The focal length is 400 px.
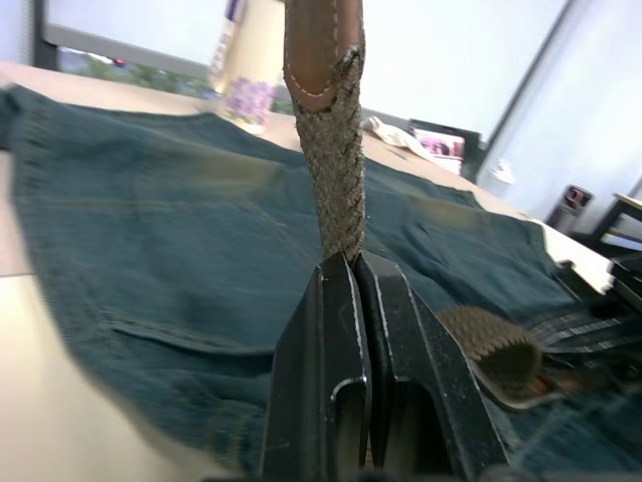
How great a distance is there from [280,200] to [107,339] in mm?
201

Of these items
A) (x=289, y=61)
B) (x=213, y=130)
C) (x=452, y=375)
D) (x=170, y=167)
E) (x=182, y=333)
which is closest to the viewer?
(x=452, y=375)

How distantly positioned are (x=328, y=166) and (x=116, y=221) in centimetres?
18.9

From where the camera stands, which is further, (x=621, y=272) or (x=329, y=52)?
(x=621, y=272)

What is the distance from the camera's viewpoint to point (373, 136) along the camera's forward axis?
2.659 feet

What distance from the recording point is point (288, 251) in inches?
10.81

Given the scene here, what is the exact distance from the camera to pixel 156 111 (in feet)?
1.473

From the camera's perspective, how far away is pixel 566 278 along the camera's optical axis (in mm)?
226

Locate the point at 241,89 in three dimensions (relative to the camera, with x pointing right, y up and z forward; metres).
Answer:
(-0.097, 0.181, 0.477)

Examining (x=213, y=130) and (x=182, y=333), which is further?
(x=213, y=130)

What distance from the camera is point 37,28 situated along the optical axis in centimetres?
56.1

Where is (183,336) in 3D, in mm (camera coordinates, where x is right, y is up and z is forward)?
(-61, -43, 173)

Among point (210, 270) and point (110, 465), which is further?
point (210, 270)

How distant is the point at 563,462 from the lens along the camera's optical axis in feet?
0.622

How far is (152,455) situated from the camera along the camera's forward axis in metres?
0.133

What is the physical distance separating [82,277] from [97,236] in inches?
1.46

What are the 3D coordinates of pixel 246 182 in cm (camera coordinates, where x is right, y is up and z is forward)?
(-6.5, 5.0, 34.5)

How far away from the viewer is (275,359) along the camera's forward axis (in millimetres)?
65

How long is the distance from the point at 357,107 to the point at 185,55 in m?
0.736

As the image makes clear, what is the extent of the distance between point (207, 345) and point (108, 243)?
3.34 inches

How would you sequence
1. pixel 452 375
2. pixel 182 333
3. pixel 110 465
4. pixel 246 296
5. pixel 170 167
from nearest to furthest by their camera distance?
pixel 452 375, pixel 110 465, pixel 182 333, pixel 246 296, pixel 170 167

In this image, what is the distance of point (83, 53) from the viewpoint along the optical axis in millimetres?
615

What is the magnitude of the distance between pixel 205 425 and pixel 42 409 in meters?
0.054
